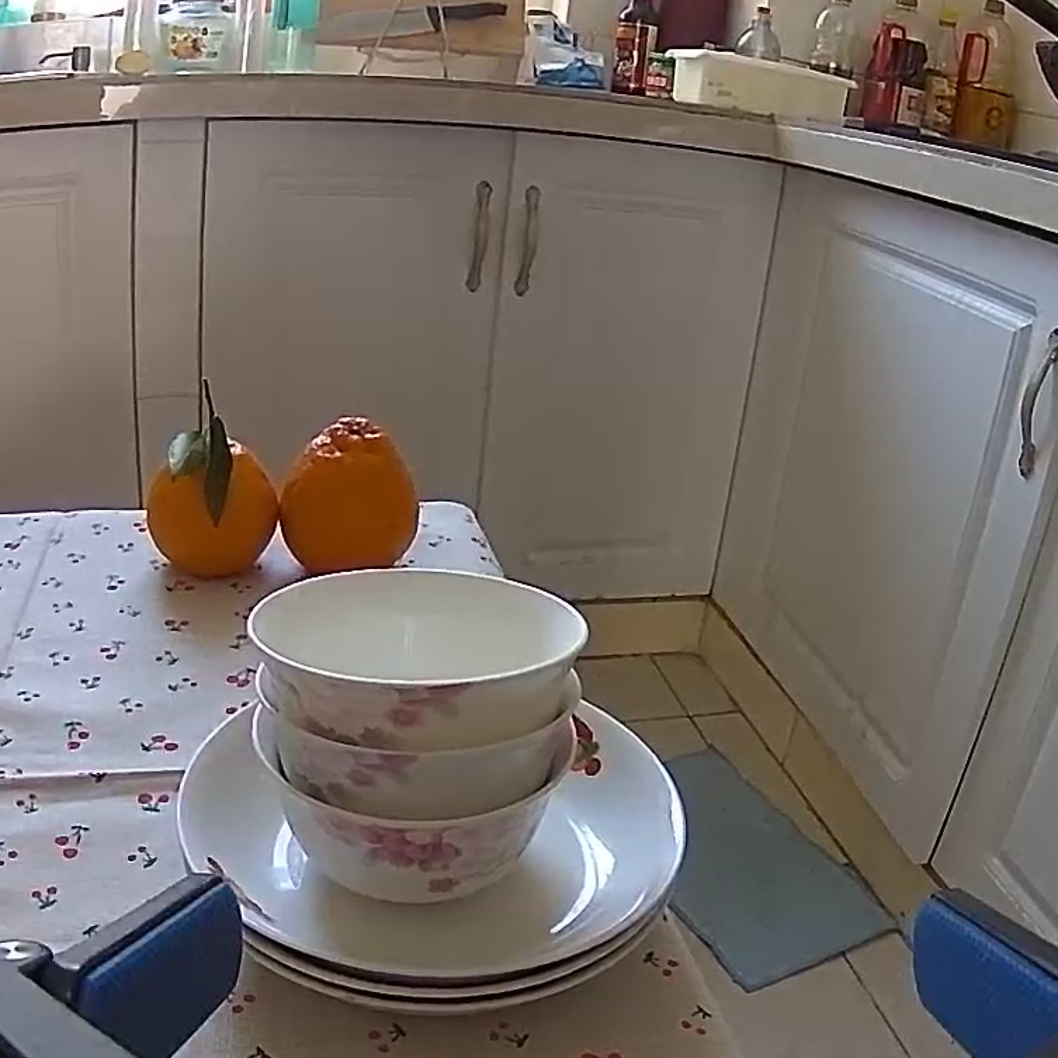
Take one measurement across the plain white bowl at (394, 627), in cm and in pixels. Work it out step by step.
Actual size ≈ 9.3 cm
Edges: (262, 660), (573, 660)
Size in pixels = 573 - 262 = 311 px
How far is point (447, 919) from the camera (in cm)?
34.5
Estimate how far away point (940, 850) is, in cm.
109.8
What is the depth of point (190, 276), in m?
1.162
